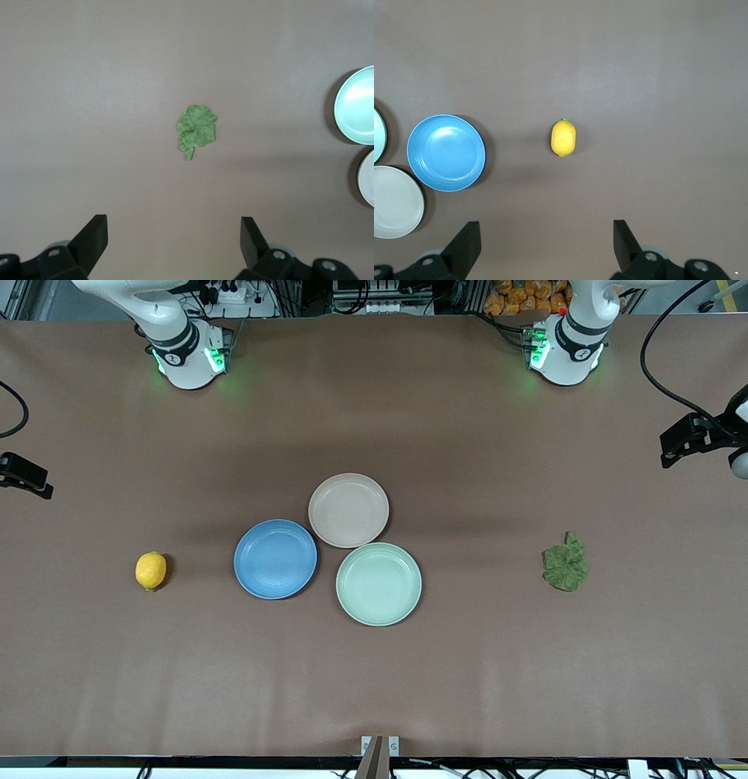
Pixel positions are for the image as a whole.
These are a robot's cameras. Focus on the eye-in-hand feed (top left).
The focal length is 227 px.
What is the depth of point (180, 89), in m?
0.601
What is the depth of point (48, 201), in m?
0.664
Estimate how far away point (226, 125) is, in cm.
61.0
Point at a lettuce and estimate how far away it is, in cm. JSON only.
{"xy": [197, 129], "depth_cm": 60.9}
